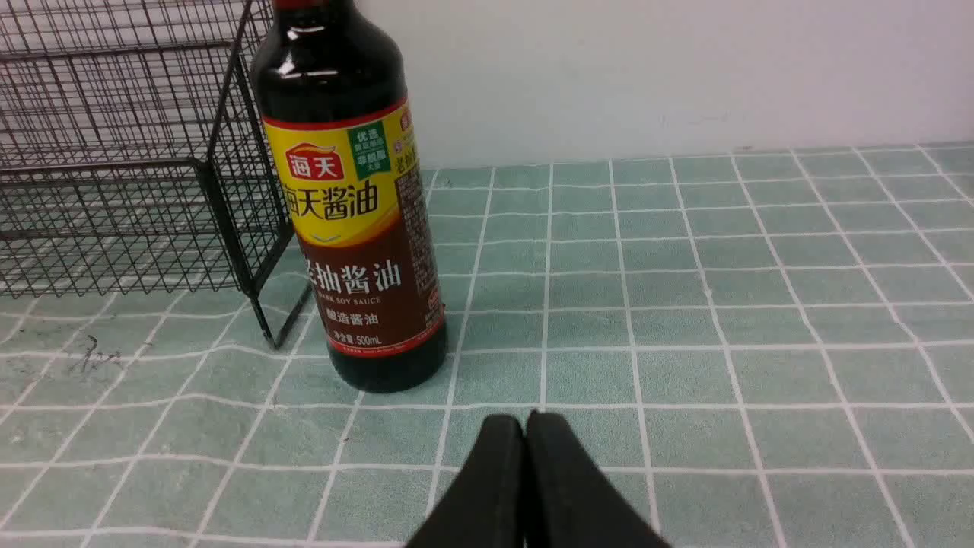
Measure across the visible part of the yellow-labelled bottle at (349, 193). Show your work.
Physical size: about 5.6 cm
Endpoints: (287, 204), (421, 181)
Size in pixels = sqrt((421 - 287)^2 + (204 - 181)^2) = 136 px
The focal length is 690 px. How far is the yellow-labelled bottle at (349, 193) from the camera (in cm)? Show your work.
Depth = focal length * physical size / size in pixels = 690 * 5.6 / 136 = 28.4 cm
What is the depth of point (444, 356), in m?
0.366
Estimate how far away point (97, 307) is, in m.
0.446
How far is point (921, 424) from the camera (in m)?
0.311
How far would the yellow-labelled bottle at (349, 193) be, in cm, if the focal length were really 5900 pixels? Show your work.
Depth = focal length * physical size / size in pixels = 5900 * 5.6 / 136 = 242.9 cm
